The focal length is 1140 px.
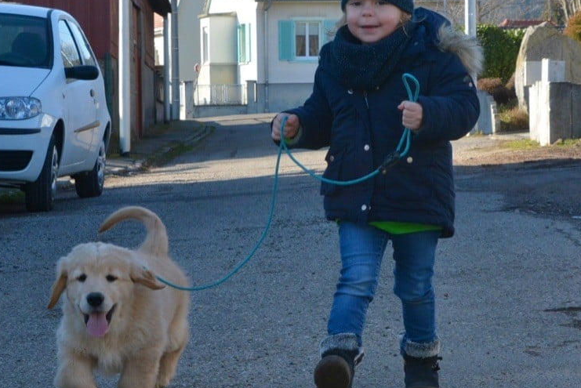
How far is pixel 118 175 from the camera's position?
53.2ft

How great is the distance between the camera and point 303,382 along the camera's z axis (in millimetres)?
4986

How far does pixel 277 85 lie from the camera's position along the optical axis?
4922cm

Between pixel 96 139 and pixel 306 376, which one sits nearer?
pixel 306 376

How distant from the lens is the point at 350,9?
4721mm

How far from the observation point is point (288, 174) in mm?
14805

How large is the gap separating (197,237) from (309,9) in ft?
134

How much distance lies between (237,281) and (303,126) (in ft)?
8.71

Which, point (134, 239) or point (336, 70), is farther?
point (134, 239)

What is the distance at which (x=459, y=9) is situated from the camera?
4643cm

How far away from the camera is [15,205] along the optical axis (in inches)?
470

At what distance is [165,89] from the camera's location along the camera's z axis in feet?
111

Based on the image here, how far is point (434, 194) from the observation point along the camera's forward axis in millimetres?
4545

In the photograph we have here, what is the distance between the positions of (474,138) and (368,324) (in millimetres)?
15622

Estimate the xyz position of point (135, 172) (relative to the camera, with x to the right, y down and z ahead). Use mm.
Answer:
(-2252, -308, 16697)

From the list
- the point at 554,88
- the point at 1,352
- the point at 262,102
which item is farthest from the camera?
the point at 262,102

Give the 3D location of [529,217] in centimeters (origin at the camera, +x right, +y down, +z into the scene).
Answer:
(208, 20, 989)

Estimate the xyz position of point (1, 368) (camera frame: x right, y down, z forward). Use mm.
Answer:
(-1327, 804, 5324)

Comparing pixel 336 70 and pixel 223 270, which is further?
pixel 223 270

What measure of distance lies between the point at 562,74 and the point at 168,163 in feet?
24.0

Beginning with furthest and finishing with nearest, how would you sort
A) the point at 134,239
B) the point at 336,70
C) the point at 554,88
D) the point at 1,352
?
1. the point at 554,88
2. the point at 134,239
3. the point at 1,352
4. the point at 336,70

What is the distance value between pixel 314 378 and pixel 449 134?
42.5 inches

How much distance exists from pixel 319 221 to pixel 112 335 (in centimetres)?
551
